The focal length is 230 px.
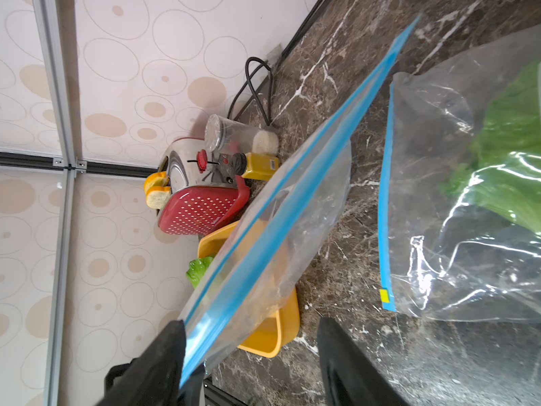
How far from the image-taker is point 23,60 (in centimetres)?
41.4

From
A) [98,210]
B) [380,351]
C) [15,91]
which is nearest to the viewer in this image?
[380,351]

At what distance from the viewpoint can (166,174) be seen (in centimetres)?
55.7

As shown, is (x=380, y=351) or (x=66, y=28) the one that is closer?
(x=380, y=351)

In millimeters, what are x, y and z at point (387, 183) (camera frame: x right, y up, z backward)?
(141, 22, -292)

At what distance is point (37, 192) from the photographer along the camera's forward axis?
65.2 cm

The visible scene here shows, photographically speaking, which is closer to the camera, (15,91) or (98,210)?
(15,91)

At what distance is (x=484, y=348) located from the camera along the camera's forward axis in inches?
10.31

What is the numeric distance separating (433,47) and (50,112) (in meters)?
0.808

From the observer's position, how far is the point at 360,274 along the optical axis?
36.7 cm

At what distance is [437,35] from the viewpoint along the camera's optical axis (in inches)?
11.85

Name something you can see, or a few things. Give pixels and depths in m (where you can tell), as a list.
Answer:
- small yellow container [258, 165]: 0.471 m
- clear jar [229, 136]
- blue zip strip [293, 206]

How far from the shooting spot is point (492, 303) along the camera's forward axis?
0.737ft

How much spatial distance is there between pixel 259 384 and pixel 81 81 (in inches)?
31.11

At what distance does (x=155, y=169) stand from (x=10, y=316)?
58.1 cm

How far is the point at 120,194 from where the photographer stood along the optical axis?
0.808m

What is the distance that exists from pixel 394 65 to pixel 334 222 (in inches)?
9.14

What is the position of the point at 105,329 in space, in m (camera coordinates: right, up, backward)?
(-0.514, -0.364, -0.661)
